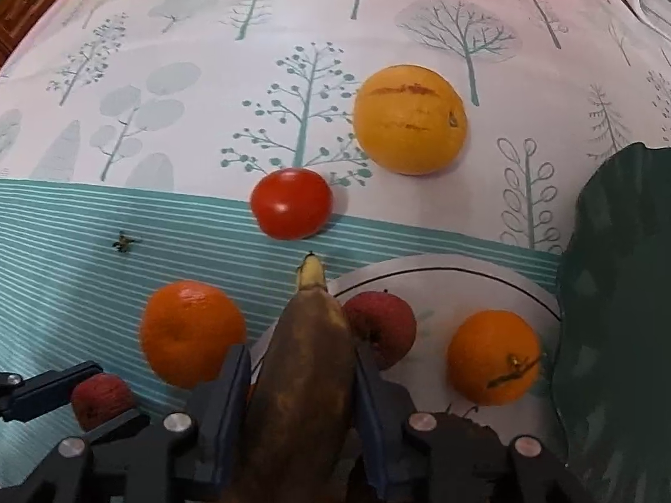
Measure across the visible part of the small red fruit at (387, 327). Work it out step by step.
Real span ≈ 3.0 cm
Opposite edges: (361, 292), (407, 353)
Apparent span = √((407 − 361)² + (353 − 292)²) = 76 px
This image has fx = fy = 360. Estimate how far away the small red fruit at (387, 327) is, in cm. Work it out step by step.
Depth = focal length × real span ÷ apparent span = 360 × 3.0 ÷ 76 = 14.2 cm
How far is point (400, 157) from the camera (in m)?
0.148
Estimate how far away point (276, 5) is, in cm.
23.6
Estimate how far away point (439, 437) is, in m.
0.071
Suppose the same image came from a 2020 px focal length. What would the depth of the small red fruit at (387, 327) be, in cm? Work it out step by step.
Depth = focal length × real span ÷ apparent span = 2020 × 3.0 ÷ 76 = 79.7 cm
